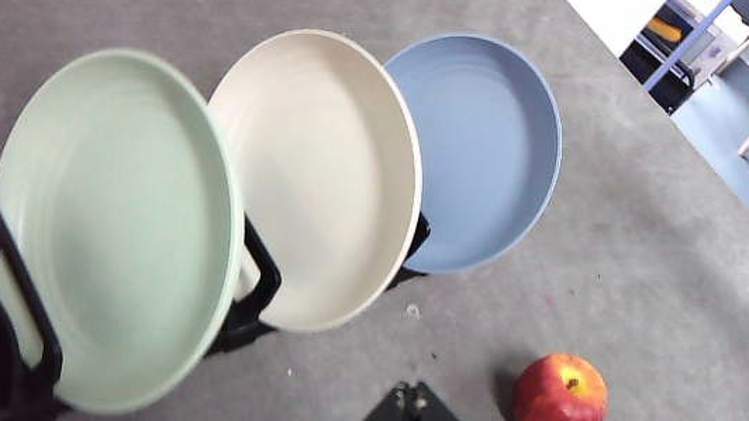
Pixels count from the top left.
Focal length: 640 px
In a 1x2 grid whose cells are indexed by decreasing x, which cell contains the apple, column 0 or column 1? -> column 0
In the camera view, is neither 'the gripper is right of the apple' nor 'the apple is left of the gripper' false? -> no
